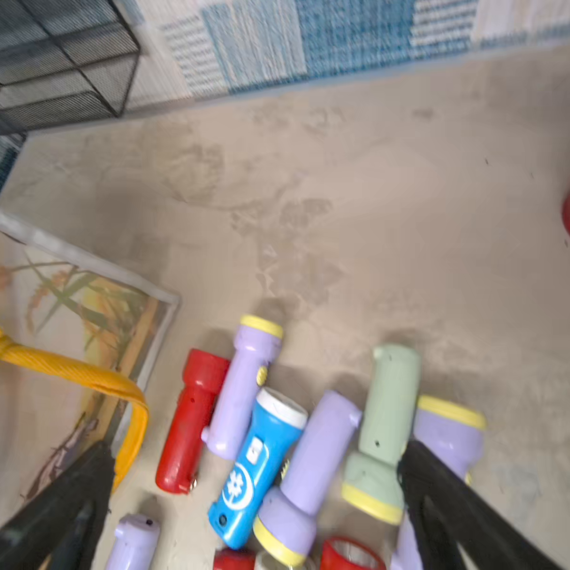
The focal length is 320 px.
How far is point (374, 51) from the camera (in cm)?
43.7
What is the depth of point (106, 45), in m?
0.483
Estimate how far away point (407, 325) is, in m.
0.303
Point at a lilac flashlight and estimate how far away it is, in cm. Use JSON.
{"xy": [137, 529], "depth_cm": 28.7}
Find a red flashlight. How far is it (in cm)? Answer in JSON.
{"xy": [204, 369], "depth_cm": 31.2}
